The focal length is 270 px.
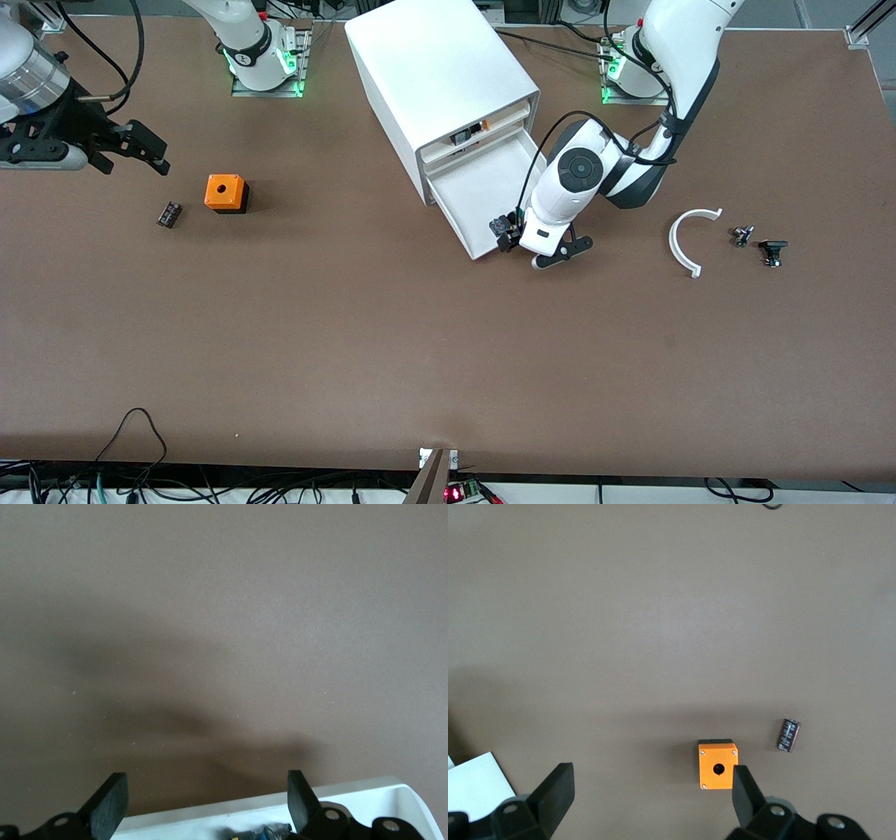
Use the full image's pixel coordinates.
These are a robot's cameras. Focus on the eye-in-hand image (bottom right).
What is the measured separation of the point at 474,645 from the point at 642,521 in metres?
0.446

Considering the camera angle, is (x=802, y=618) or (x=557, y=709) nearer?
(x=802, y=618)

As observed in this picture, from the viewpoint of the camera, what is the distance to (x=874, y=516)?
0.525 metres

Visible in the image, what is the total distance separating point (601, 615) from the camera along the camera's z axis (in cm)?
56.3

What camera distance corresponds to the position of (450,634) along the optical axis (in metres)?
0.581

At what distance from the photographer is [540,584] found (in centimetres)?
56.6

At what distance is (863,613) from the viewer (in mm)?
537

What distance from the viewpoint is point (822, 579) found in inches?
21.14

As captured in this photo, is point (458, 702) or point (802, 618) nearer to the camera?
point (802, 618)

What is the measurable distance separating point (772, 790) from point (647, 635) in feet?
1.367

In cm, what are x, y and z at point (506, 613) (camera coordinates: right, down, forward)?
(-35.7, -12.7, 57.3)

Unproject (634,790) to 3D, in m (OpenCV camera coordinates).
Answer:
(-0.085, 0.254, 0.582)

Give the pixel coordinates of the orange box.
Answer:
[717, 764]

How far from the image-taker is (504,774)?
1.950 ft

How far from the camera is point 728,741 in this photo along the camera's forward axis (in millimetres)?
549

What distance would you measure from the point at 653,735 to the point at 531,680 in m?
0.287

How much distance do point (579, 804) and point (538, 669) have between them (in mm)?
310
